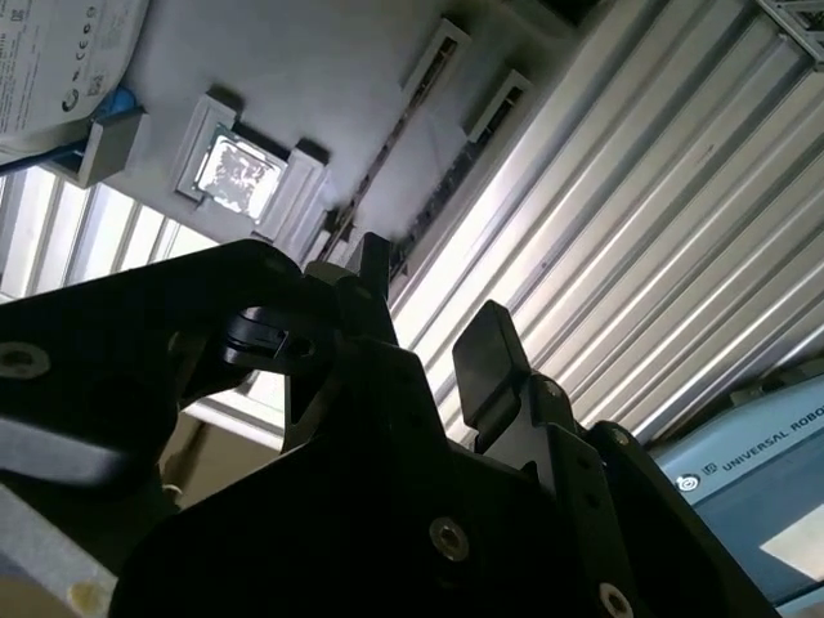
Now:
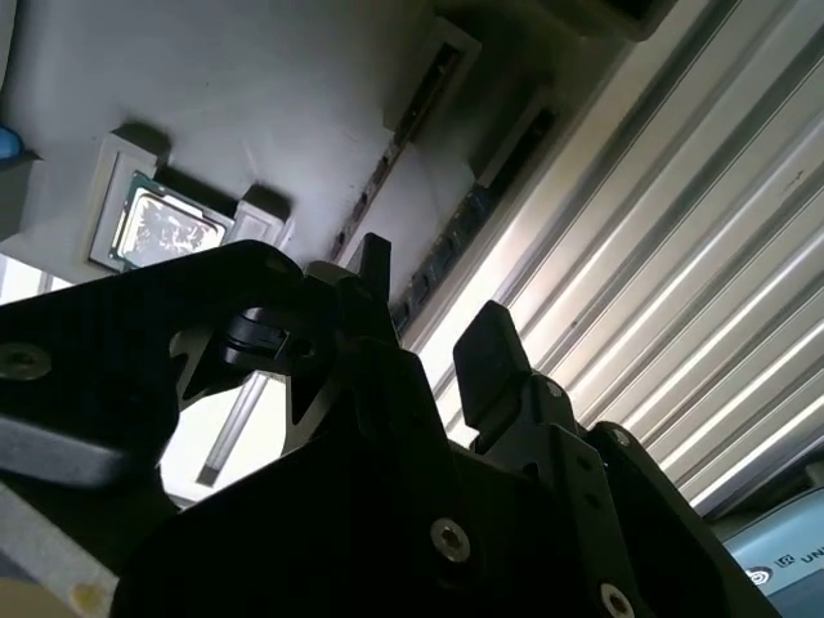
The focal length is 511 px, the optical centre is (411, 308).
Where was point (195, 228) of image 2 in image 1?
[258, 168]
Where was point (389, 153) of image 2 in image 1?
[405, 115]
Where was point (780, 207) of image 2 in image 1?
[700, 172]
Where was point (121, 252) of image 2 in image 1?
[201, 185]
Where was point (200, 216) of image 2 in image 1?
[263, 159]
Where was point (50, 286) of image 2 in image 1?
[138, 215]
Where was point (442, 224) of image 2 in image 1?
[441, 174]
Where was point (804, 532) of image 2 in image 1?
[725, 442]
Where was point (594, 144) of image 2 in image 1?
[557, 117]
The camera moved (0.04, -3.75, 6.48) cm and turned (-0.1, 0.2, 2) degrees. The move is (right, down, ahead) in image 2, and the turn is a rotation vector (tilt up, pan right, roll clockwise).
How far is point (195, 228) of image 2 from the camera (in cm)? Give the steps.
In image 1: (258, 168)
Lens distortion: small
With the camera's turn undone = (258, 168) rotated by (0.1, -0.2, -2) degrees = (251, 172)
Shift in x = 251 - 195 = 56 px
Pixels from centre = 251 - 411 = -160 px
Depth = (focal length * move right - pixels from centre * move ahead) / shift = (511 * 0.04 - (-160) * 6.48) / 56 = (20.44 - (-1036.8)) / 56 = 1057.24 / 56 = 18.9 cm
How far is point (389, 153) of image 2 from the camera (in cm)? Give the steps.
In image 1: (405, 115)
Lens distortion: small
With the camera's turn undone = (405, 115) rotated by (0.1, -0.2, -2) degrees = (396, 114)
Shift in y = 114 - 153 = -39 px
Pixels from centre = 114 - 308 = -194 px
Depth = (focal length * move down - pixels from centre * move ahead) / shift = (511 * (-3.75) - (-194) * 6.48) / (-39) = (-1916.25 - (-1257.12)) / (-39) = -659.13 / (-39) = 16.9 cm
